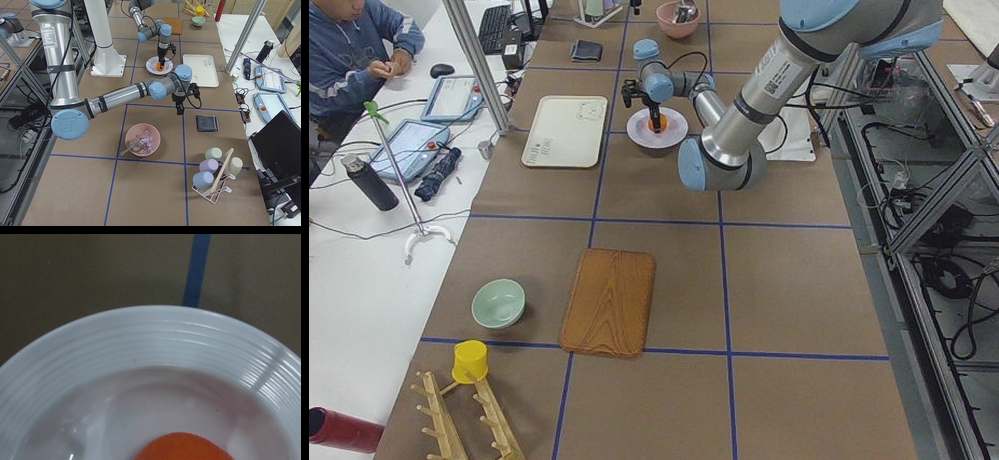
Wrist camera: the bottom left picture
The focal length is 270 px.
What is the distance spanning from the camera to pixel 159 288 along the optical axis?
0.519 ft

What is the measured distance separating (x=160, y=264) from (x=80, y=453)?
119 millimetres

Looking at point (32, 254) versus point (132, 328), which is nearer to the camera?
point (132, 328)

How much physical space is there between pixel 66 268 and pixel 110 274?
0.081 ft

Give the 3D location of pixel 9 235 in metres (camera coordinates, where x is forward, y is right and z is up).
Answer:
(0.152, -0.079, 0.062)

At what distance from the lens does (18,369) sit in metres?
0.12

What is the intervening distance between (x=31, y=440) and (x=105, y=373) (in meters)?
0.05

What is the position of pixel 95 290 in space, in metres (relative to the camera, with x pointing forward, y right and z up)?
(0.156, -0.032, 0.033)

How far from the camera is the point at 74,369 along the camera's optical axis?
12.7 centimetres

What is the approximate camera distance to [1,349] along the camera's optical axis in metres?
0.16

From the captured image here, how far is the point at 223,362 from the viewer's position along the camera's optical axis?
13.1 centimetres

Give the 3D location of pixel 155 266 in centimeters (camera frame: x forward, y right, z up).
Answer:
(15.7, 0.3, 4.7)

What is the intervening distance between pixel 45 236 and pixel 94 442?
0.393 ft

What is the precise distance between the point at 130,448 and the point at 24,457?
56 mm

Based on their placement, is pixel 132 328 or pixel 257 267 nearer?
pixel 132 328

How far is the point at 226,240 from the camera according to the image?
15.9 centimetres

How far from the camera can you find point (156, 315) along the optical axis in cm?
12.4

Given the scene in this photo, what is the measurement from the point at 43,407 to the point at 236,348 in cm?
9.8

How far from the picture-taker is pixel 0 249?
0.499 feet

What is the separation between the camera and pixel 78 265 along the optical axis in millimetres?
155

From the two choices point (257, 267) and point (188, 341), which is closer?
point (188, 341)
